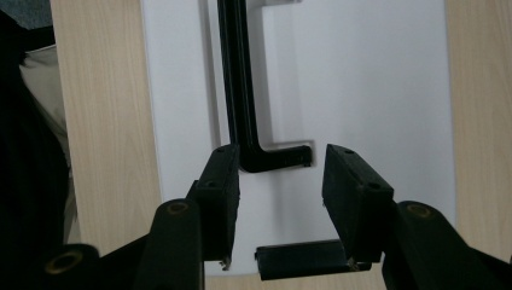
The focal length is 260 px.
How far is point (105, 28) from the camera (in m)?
0.292
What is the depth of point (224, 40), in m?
0.144
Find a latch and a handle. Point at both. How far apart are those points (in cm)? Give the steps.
Latch: pixel (298, 256), depth ≈ 15.4 cm
Handle: pixel (266, 158), depth ≈ 14.6 cm
Offset across the image ≈ 6.1 cm
Depth offset = 15.4 - 14.6 = 0.8 cm
Total distance = sqrt(offset across the image^2 + depth offset^2) = sqrt(6.1^2 + 0.8^2) = 6.2 cm
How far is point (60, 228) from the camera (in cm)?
37.4
